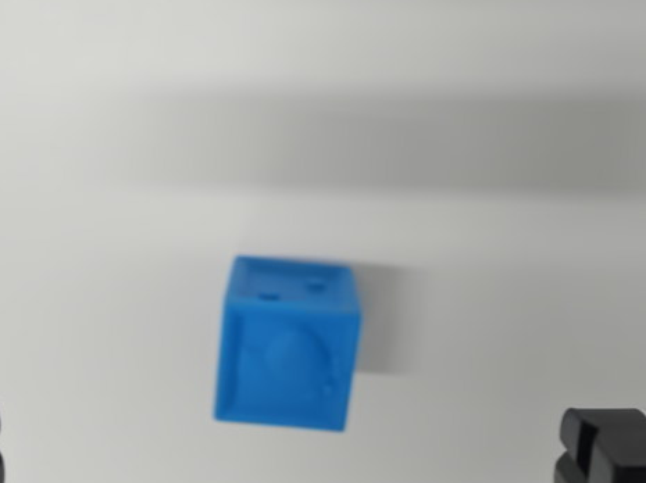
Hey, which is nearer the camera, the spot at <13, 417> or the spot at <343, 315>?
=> the spot at <343, 315>
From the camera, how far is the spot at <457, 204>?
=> 31.2cm
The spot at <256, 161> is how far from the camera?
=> 30.2cm
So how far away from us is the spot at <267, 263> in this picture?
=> 31.5cm
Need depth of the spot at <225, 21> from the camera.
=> 28.4cm
